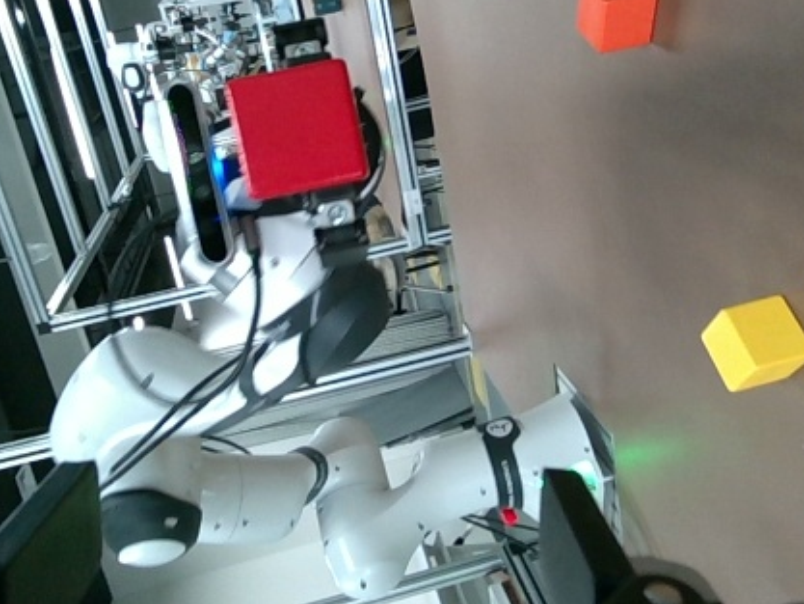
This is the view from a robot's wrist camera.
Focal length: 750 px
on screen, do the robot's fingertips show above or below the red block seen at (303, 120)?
below
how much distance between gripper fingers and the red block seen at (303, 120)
roughly 225 millimeters
